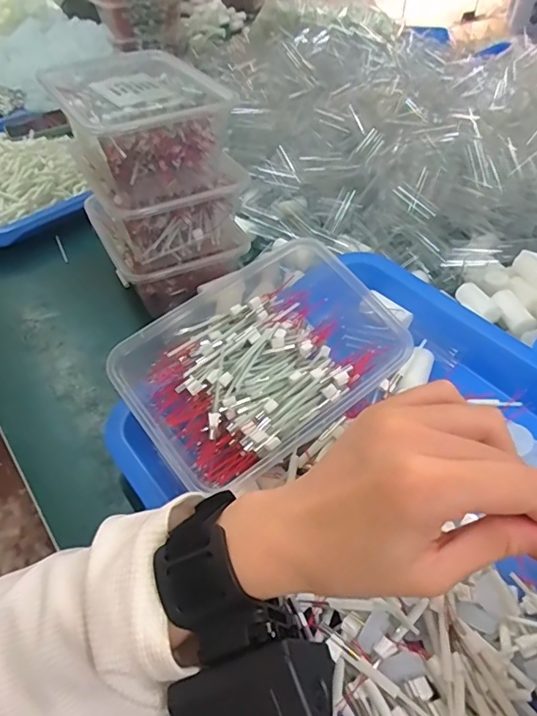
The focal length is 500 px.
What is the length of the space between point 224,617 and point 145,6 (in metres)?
1.187

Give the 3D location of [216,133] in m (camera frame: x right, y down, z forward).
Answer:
(-0.042, -0.183, 0.405)

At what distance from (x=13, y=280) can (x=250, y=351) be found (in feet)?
1.109

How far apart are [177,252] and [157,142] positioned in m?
0.088

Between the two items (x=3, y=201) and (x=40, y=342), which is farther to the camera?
(x=3, y=201)

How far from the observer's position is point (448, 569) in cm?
18.8

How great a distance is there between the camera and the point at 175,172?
0.413m

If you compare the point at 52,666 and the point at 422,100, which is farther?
the point at 422,100

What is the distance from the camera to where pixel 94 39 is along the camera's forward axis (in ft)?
3.567

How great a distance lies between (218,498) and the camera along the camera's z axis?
0.815ft

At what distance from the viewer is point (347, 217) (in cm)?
52.9

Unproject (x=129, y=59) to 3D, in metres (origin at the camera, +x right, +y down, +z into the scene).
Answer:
(-0.127, -0.273, 0.453)

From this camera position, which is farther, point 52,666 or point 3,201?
point 3,201

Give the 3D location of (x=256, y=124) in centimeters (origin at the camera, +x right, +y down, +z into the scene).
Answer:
(-1.6, -30.5, 64.7)

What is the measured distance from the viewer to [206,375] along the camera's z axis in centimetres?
31.9

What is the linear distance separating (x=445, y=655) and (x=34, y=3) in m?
1.410

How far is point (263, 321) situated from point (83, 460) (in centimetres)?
16.6

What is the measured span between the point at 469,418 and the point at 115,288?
0.388 meters

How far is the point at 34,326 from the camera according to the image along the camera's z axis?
463mm

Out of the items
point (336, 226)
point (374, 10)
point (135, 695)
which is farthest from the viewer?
point (374, 10)

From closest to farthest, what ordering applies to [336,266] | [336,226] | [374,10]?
[336,266], [336,226], [374,10]

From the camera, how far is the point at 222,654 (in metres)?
0.212

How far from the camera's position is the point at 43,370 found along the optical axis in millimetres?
422
